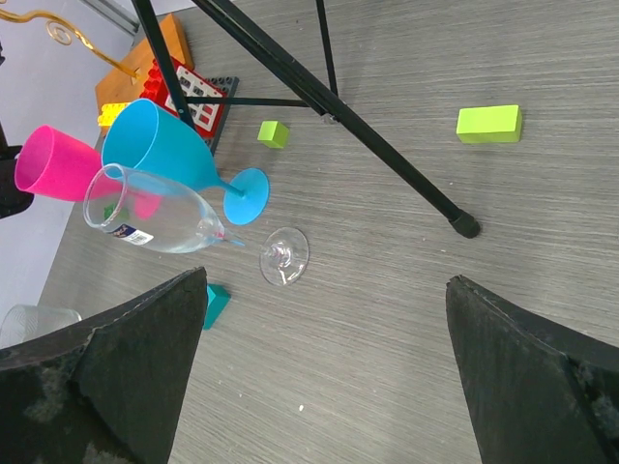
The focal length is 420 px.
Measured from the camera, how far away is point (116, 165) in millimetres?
304

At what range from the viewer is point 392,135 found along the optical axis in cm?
43.5

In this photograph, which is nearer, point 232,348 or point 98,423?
point 98,423

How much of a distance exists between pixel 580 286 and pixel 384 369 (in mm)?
176

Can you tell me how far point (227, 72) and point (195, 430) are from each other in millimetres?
485

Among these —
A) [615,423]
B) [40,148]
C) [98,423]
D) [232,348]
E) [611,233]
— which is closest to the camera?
[615,423]

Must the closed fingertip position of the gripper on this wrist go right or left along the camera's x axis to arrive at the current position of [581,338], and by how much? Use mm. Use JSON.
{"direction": "right", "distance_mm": 53}

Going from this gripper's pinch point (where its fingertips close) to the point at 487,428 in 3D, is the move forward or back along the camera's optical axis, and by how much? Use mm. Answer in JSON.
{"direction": "back", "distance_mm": 43}

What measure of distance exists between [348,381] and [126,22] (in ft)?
2.738

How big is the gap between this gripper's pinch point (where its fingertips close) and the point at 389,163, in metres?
0.199

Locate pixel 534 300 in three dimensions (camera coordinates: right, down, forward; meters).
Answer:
(0.179, 0.054, 0.321)

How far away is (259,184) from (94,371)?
449 millimetres

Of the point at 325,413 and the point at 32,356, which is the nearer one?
the point at 32,356

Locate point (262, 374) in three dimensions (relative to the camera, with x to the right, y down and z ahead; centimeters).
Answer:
(-5.0, 15.3, 45.0)

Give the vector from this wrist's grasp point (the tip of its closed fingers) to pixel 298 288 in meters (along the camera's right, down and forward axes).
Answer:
(-0.016, 0.044, 0.304)

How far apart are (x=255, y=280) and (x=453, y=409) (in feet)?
0.831

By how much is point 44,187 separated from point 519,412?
0.548 m

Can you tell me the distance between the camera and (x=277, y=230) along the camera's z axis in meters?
0.487

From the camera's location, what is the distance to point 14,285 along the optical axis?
0.792 meters

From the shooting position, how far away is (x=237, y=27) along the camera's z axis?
10.95 inches

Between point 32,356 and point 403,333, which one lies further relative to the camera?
point 403,333

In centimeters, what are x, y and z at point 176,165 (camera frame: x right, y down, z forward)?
(-12.6, -6.3, 40.6)

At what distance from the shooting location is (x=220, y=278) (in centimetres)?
52.2

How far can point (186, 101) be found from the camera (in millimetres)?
420

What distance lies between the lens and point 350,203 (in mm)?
443

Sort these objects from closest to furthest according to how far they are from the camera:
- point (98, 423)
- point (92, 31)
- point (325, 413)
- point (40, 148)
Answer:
point (98, 423)
point (325, 413)
point (40, 148)
point (92, 31)

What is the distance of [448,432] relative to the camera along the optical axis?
0.332 metres
